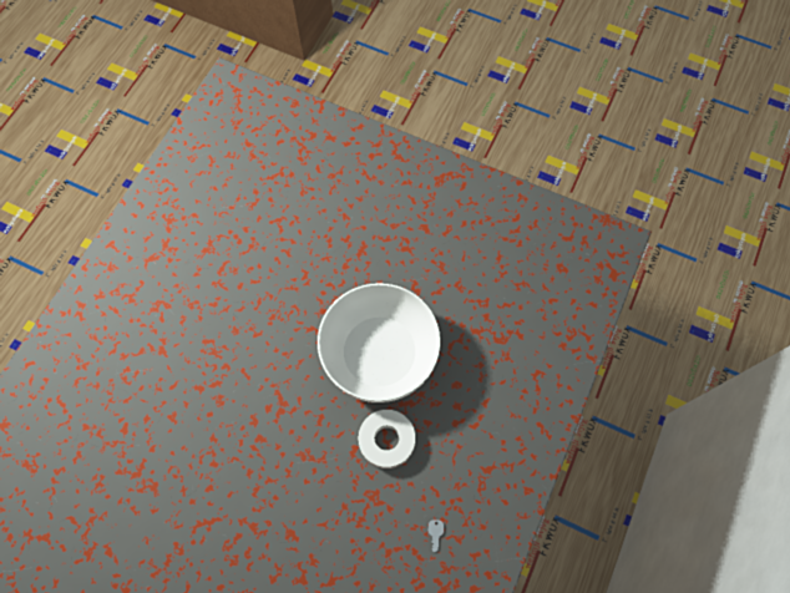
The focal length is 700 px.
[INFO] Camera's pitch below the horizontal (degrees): 69
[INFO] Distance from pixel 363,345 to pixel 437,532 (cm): 26
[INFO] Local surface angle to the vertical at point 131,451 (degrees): 90
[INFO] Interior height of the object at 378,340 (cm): 5
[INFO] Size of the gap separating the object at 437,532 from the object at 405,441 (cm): 8
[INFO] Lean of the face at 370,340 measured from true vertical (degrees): 90
